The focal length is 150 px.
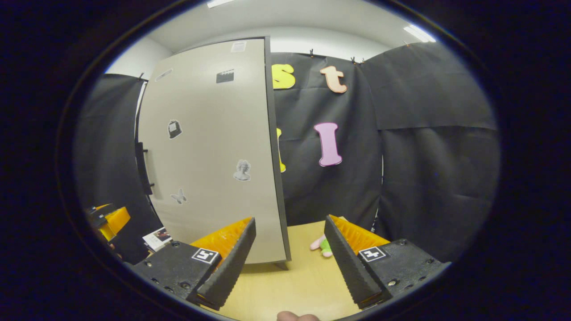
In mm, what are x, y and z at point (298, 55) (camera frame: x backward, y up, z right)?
(-941, 1113, 99)

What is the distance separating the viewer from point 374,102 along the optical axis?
2.996ft

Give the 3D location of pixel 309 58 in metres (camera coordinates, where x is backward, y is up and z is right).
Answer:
(-0.958, 1.094, 0.206)

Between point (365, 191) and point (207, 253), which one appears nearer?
point (207, 253)

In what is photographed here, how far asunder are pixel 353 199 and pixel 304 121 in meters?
0.71

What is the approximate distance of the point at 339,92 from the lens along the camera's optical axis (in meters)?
0.94

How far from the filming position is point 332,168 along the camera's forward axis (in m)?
0.92

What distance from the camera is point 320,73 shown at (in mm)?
952

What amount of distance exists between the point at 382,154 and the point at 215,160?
109.3 cm

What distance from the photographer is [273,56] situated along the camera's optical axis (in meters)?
0.92

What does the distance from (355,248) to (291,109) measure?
99.5 cm

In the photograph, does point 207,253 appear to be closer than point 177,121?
Yes

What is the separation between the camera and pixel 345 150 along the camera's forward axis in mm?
924

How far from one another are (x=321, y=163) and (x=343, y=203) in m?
0.36

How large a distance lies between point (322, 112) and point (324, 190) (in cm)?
62.1

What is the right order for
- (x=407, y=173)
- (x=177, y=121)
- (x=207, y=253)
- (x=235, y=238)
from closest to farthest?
1. (x=207, y=253)
2. (x=235, y=238)
3. (x=177, y=121)
4. (x=407, y=173)

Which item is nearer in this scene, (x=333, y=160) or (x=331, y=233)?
(x=331, y=233)

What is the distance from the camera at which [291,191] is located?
0.91 metres

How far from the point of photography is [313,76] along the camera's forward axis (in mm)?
950

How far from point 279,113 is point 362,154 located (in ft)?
2.19

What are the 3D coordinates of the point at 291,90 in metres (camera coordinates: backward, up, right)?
(-0.939, 0.619, 0.028)

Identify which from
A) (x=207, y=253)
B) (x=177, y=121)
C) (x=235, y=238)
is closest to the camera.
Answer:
(x=207, y=253)

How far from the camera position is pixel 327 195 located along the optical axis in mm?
919
